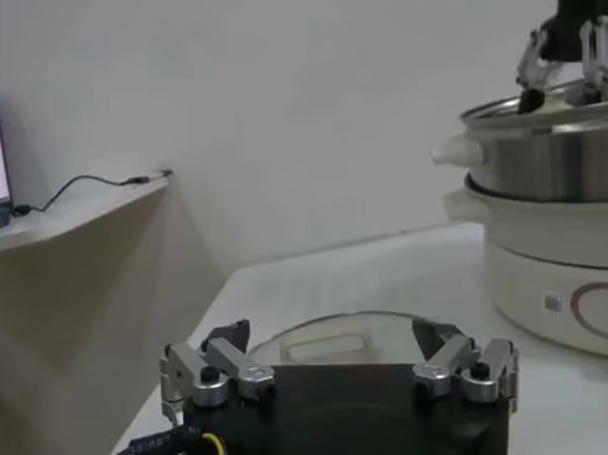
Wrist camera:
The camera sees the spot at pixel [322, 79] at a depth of 71 cm.
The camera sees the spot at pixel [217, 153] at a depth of 77 cm.
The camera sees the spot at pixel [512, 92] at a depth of 67 cm.
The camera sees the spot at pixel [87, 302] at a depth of 91 cm.
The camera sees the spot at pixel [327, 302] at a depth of 58 cm.
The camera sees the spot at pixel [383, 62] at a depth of 69 cm.
